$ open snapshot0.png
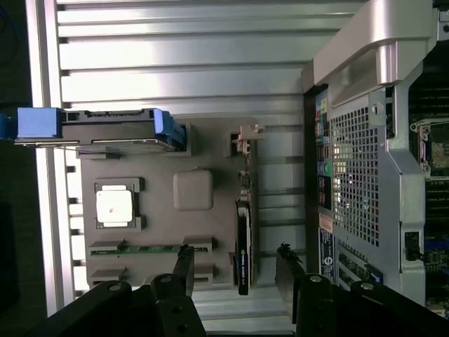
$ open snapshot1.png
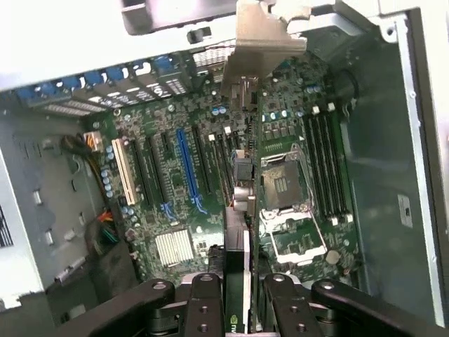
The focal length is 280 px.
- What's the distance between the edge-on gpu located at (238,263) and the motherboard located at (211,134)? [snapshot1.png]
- The estimated distance from the motherboard located at (211,134) to the edge-on gpu located at (238,263) is 23.7 centimetres.
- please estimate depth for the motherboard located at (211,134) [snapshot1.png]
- Relative to the camera, the motherboard located at (211,134) sits at a depth of 34.2 centimetres.
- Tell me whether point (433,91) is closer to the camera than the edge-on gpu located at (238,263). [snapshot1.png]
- no
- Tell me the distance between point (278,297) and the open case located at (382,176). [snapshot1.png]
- Taking depth into account, point (278,297) and the open case located at (382,176) are 24.7 centimetres apart.
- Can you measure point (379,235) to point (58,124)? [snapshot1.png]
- Going straight from point (379,235) to point (58,124) covers 38.8 centimetres.
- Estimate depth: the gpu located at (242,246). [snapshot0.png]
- From where the picture was taken, the gpu located at (242,246) is about 27.1 centimetres away.
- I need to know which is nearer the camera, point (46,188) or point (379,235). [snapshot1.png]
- Depth-wise, of point (46,188) and point (379,235), the nearer is point (46,188).
